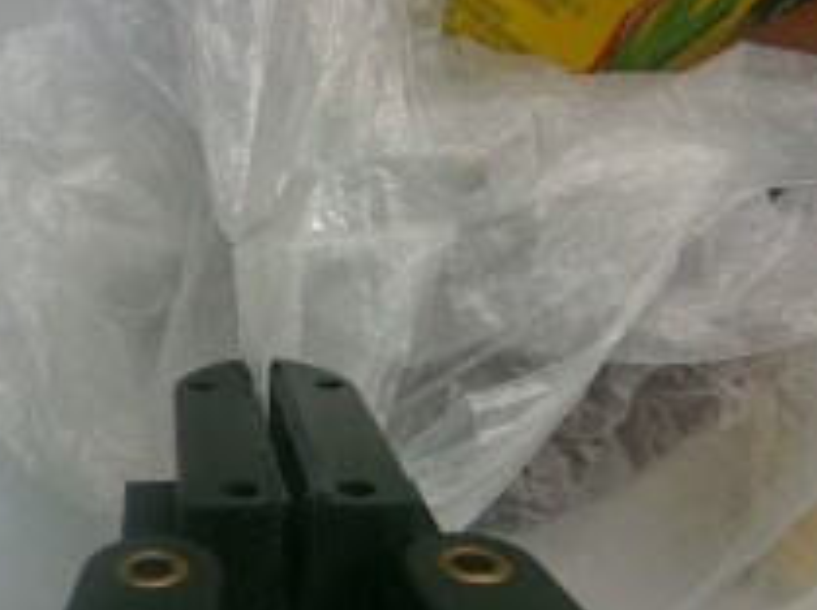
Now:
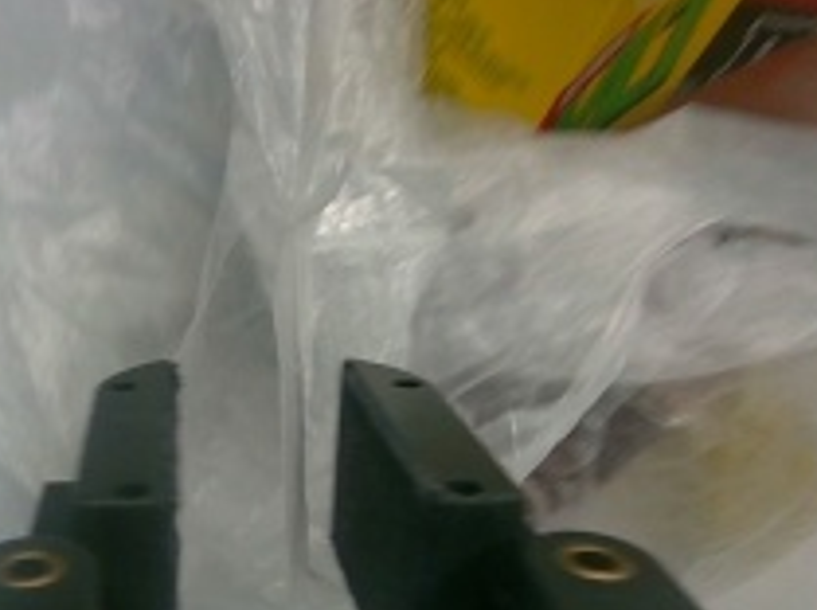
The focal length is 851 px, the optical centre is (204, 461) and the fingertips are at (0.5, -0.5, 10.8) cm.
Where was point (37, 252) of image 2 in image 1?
[24, 194]
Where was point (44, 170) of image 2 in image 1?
[37, 106]
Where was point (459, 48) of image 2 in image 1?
out of view
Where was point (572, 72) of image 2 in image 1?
out of view
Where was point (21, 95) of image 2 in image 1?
[17, 25]
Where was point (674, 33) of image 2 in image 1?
out of view
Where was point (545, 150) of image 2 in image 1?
[571, 100]
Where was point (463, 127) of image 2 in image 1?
[489, 71]
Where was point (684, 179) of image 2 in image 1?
[732, 127]
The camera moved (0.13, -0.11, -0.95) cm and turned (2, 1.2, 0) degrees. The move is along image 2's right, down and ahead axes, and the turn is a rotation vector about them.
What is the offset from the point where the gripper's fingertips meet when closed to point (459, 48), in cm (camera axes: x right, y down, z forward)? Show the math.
In image 1: out of view, so can't triangulate
Estimated depth ≈ 15.3 cm
Right of the camera = (x − centre x) × depth / focal length = (459 − 204) × 15.3 / 851 = 4.6 cm
Down from the camera = (y − centre y) × depth / focal length = (48 − 461) × 15.3 / 851 = -7.4 cm
Offset = (right, down, depth) − fingertips = (4.6, -7.4, 15.3) − (0.5, -0.5, 10.8) = (4.1, -6.9, 4.5) cm
Would the fingertips close on that exact spot? no
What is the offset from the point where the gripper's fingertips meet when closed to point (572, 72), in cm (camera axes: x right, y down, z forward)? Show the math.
In image 1: out of view, so can't triangulate
Estimated depth ≈ 14.4 cm
Right of the camera = (x − centre x) × depth / focal length = (572 − 204) × 14.4 / 851 = 6.2 cm
Down from the camera = (y − centre y) × depth / focal length = (72 − 461) × 14.4 / 851 = -6.6 cm
Offset = (right, down, depth) − fingertips = (6.2, -6.6, 14.4) − (0.5, -0.5, 10.8) = (5.7, -6.1, 3.6) cm
Would the fingertips close on that exact spot? no
